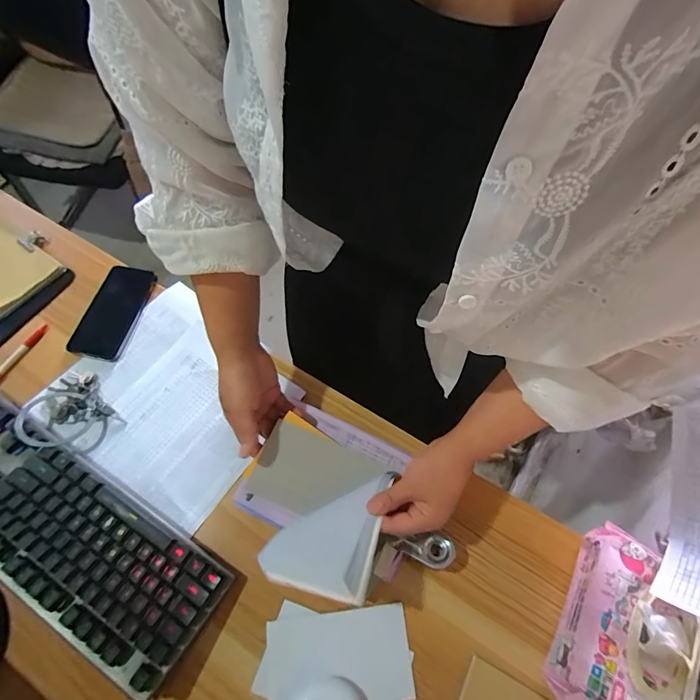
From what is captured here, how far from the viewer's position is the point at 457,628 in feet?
1.407

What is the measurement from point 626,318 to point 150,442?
540 mm

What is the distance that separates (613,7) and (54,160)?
1503 millimetres

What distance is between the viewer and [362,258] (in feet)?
1.807

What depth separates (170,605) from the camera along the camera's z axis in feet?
1.287

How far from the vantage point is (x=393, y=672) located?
1.332 ft

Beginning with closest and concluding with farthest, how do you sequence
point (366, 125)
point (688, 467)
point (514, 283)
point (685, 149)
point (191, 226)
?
point (685, 149) < point (514, 283) < point (191, 226) < point (688, 467) < point (366, 125)

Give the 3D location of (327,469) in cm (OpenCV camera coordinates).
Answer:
(-2.8, 14.6, 46.1)

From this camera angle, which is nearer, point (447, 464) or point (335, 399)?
point (447, 464)

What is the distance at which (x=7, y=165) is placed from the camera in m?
1.159

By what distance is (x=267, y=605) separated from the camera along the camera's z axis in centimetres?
43.3

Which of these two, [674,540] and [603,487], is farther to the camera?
[603,487]

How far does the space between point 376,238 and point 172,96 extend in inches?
12.22

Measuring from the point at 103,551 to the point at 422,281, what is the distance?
0.517 meters

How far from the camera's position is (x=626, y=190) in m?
0.178

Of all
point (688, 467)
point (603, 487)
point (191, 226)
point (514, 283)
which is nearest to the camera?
point (514, 283)

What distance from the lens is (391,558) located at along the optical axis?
0.434 meters

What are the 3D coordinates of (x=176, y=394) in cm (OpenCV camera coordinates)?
(-24.7, 6.4, 54.8)

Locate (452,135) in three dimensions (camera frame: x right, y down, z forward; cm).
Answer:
(13.2, -27.2, 50.7)

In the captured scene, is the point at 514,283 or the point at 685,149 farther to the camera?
the point at 514,283

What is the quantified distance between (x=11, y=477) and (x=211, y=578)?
272 millimetres

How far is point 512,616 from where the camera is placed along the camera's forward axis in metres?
0.438

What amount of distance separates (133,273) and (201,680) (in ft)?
1.842
